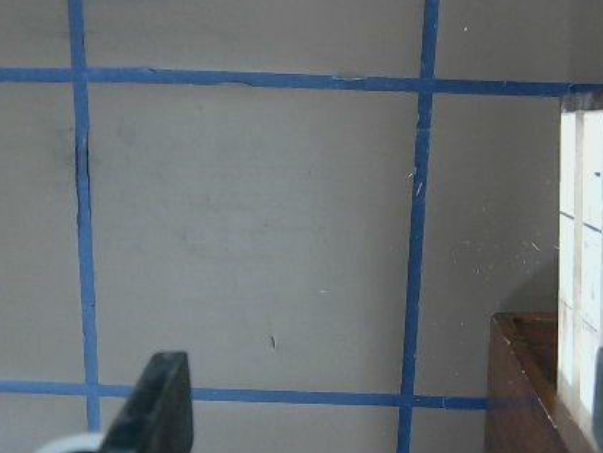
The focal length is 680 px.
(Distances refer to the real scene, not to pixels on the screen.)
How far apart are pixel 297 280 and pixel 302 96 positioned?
13.3 centimetres

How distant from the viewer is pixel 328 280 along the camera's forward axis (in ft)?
1.62

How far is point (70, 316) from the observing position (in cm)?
51.6

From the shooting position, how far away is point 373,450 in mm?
527

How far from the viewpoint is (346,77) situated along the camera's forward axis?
458mm

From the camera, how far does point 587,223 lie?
32.3 cm

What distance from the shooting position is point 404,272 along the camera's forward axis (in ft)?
1.61

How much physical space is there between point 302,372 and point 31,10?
0.32m

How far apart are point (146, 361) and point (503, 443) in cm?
26.4

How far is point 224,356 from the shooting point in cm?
51.6

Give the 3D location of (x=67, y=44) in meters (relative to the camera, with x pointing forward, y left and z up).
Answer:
(0.466, 0.159, 0.125)

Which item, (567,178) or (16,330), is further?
(16,330)

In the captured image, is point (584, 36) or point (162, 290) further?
point (162, 290)

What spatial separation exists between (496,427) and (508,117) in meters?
0.22

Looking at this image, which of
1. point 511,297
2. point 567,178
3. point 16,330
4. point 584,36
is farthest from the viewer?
point 16,330

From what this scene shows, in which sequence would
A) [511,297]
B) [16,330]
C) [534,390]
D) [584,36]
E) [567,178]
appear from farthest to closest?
[16,330], [511,297], [584,36], [534,390], [567,178]

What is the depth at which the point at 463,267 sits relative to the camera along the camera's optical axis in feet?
1.59

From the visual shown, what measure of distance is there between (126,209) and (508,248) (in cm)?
27.5

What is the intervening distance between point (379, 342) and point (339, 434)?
0.08m

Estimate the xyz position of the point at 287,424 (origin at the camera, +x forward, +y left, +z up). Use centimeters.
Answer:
(52.7, 1.1, -15.1)

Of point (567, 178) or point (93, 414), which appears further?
point (93, 414)

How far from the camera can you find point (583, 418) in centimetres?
34.4

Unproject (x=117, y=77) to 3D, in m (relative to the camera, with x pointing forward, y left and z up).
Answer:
(0.469, 0.126, 0.103)
